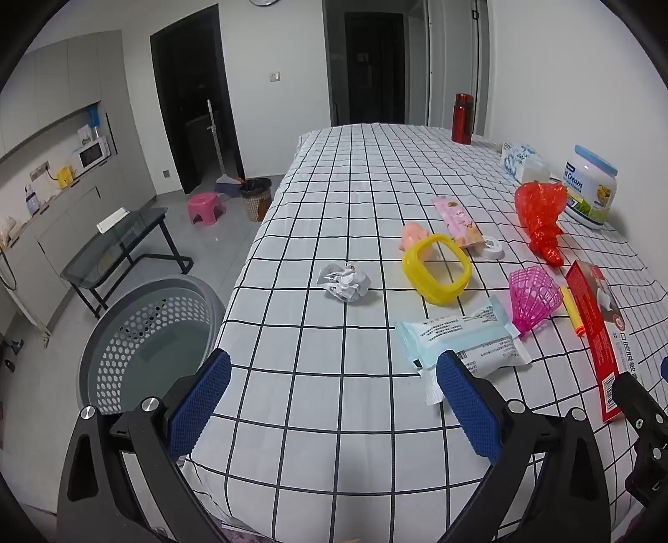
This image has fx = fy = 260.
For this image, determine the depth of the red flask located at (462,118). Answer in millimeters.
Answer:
660 mm
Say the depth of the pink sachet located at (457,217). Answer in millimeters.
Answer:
313 mm
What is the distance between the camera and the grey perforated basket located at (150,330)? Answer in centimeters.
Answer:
35.8 cm
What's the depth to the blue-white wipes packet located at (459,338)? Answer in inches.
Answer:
7.0 in
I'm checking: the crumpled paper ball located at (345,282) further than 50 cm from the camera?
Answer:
No
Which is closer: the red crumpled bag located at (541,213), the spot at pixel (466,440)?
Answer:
The spot at pixel (466,440)
